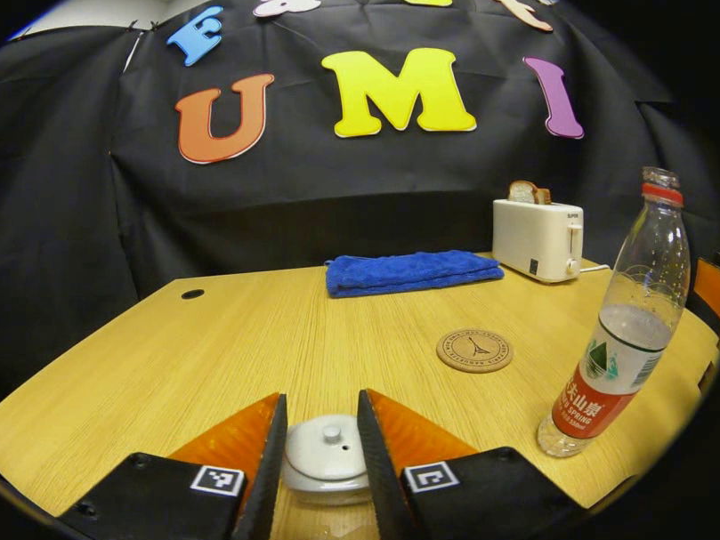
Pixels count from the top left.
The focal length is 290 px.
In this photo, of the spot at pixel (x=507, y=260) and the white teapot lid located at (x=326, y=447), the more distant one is the spot at pixel (x=507, y=260).
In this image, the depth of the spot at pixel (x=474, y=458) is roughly 6.7 centimetres.
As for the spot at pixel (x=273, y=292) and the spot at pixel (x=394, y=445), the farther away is the spot at pixel (x=273, y=292).
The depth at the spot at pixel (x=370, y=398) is 13.2 centimetres.
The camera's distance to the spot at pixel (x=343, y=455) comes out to 10.0 centimetres.
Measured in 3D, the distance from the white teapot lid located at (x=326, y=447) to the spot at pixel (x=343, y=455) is 0.9 centimetres.
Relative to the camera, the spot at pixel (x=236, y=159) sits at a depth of 61.9 centimetres.
